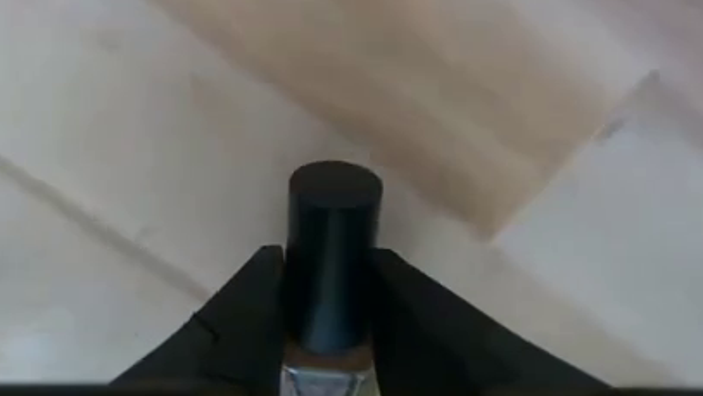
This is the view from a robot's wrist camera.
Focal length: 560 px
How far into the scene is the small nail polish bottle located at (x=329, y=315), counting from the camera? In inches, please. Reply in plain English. The camera sees the small nail polish bottle located at (x=329, y=315) at a depth of 4 in.
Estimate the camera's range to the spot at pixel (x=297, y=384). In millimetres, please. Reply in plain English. Seen from the camera, the spot at pixel (x=297, y=384) lies at a depth of 95 mm.
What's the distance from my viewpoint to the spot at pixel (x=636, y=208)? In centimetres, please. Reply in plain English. The spot at pixel (x=636, y=208) appears at a camera distance of 12 cm.
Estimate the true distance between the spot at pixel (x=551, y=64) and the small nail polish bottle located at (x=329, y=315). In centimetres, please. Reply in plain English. The spot at pixel (x=551, y=64) and the small nail polish bottle located at (x=329, y=315) sit about 6 cm from each other.
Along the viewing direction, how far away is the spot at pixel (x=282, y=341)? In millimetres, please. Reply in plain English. The spot at pixel (x=282, y=341) appears at a camera distance of 90 mm.
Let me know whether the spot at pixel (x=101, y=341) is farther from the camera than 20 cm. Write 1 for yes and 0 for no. 0
